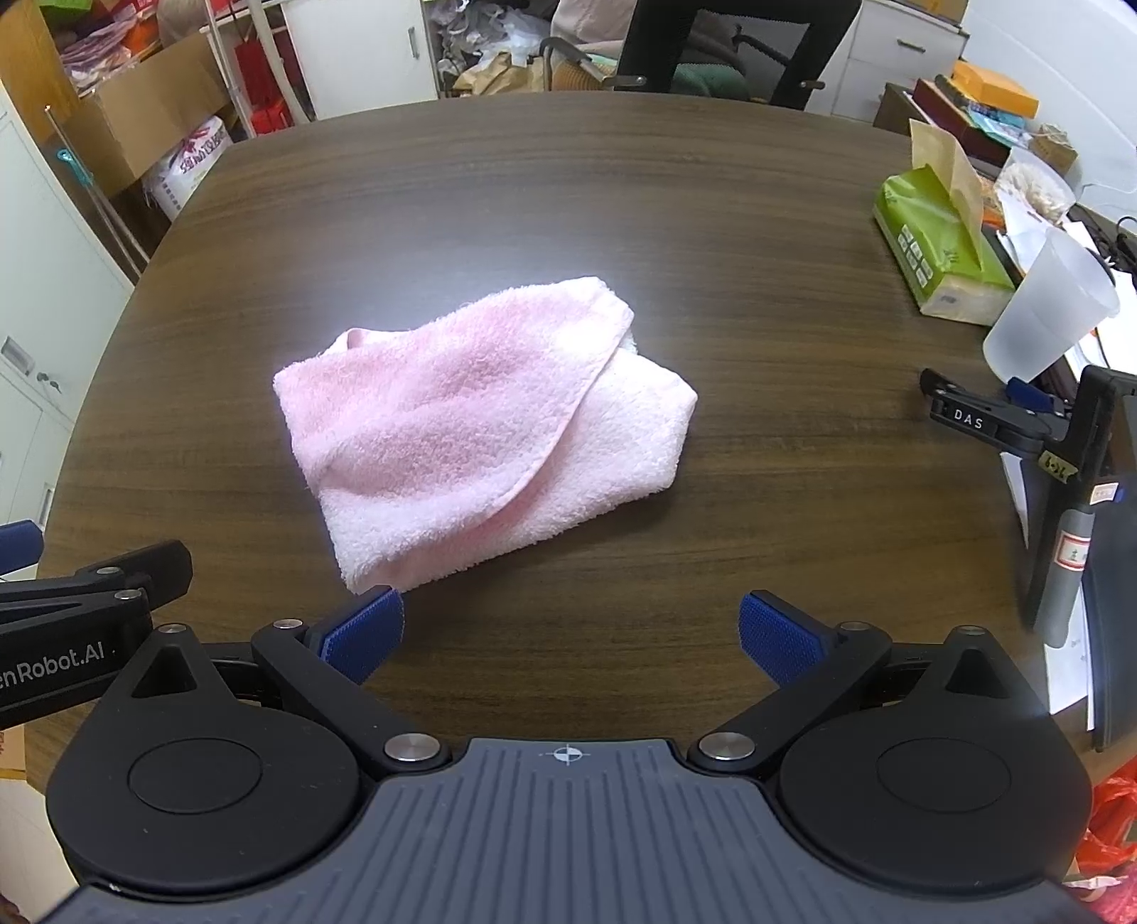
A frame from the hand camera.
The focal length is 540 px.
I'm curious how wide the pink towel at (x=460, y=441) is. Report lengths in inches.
8.1 in
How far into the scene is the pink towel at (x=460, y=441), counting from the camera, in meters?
0.281 m
